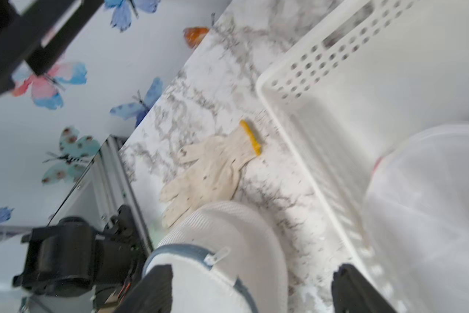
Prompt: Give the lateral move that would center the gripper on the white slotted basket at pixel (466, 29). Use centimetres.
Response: right by 23.8 centimetres

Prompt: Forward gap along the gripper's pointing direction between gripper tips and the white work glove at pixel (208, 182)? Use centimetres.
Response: 26.1 centimetres

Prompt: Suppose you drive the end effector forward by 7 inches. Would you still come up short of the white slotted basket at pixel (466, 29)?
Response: yes

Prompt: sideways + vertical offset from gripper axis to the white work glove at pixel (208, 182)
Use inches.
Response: left by 2.4 inches, down by 5.6 inches

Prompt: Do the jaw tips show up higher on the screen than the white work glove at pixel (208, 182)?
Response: no

